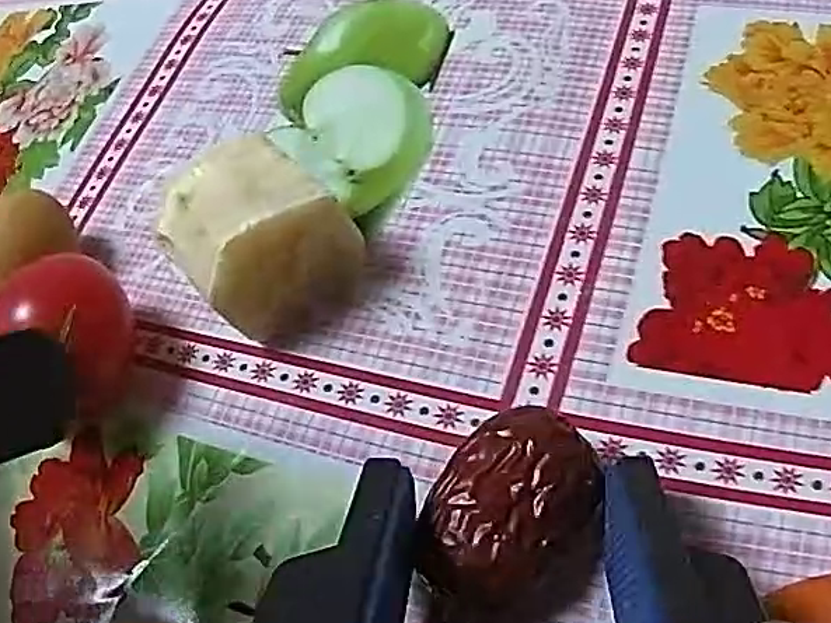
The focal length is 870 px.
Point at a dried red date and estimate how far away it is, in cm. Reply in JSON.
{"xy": [514, 497], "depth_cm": 11.7}
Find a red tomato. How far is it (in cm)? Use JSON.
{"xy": [70, 294], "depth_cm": 14.4}
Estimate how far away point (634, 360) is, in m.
0.144
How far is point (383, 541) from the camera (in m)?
0.102
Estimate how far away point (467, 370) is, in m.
0.149
